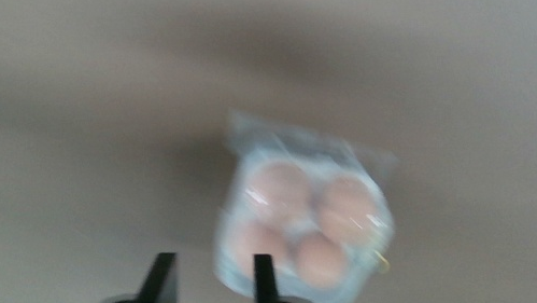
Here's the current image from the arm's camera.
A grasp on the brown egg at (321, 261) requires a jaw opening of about 4 cm.
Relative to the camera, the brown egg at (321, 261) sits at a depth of 29 cm.
